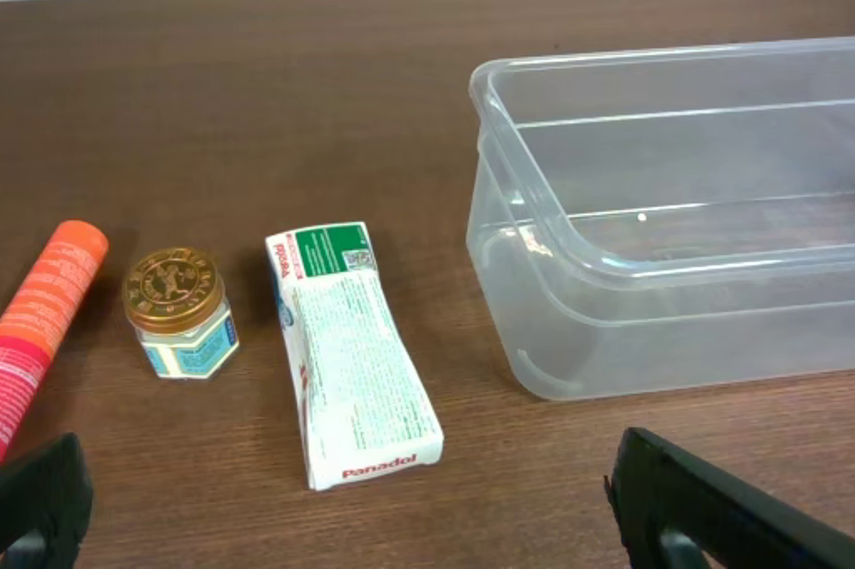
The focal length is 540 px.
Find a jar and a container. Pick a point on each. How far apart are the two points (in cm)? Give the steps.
Jar: at (177, 309), depth ~ 21.6 cm
Container: at (678, 234), depth ~ 31.3 cm
Difference in the image plane ~ 26.1 cm
Depth difference = 31.3 - 21.6 = 9.7 cm
Distance = sqrt(difference in the image plane**2 + depth difference**2) = sqrt(26.1**2 + 9.7**2) = 27.8 cm
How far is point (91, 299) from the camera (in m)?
0.282
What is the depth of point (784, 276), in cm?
17.9
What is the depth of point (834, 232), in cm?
31.4
